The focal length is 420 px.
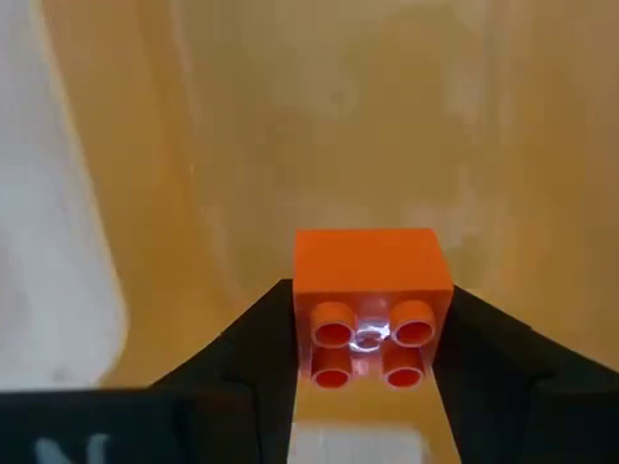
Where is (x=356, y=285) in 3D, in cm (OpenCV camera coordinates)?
(0.9, 1.0, 8.0)

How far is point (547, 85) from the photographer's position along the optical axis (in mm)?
134

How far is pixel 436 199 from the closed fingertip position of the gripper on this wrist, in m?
0.06

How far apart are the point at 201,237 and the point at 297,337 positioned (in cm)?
9.6

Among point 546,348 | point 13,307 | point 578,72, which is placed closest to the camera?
point 546,348

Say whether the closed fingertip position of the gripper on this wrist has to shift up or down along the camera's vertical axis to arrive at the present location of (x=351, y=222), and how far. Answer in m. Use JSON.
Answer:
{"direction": "up", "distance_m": 0.022}

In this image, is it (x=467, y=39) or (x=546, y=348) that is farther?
(x=467, y=39)

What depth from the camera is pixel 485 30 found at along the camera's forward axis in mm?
130

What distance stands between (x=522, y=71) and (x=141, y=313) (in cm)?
15.1

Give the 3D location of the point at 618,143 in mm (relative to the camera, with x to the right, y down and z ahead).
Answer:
(106, -30, 138)

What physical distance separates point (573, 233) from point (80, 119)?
0.644ft

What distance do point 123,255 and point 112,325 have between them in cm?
8.3

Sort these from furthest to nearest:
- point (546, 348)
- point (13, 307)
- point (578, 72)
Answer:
point (13, 307), point (578, 72), point (546, 348)

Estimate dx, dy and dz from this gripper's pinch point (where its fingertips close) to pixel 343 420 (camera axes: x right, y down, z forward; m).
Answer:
(-0.002, 0.042, 0.024)

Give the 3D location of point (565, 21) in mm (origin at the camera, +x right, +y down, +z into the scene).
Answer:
(81, -67, 128)

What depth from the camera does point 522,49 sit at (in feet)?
0.43

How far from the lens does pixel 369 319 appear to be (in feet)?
0.27

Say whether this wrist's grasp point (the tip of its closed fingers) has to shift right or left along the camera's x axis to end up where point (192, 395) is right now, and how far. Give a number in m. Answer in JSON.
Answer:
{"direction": "left", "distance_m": 0.024}

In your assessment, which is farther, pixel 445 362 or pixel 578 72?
pixel 578 72

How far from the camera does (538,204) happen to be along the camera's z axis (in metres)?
0.15

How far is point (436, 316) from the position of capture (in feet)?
0.28

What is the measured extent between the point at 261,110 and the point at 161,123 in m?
0.04

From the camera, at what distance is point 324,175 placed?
157 mm

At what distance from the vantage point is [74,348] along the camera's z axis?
21.3cm

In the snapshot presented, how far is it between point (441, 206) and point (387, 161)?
26mm

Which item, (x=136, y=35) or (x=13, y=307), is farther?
(x=13, y=307)

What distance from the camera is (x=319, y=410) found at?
0.14m
